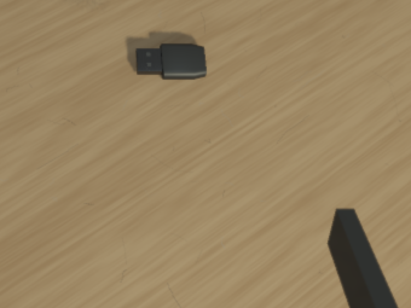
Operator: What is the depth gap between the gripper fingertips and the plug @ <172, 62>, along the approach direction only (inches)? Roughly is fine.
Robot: 4 inches
